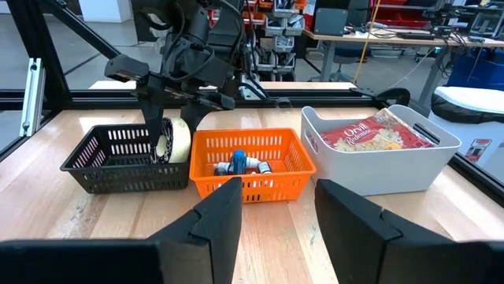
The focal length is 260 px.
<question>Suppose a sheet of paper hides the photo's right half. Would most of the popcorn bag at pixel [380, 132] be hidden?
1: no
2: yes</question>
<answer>2</answer>
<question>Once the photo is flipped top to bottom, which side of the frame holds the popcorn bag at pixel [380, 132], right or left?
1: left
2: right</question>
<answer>2</answer>
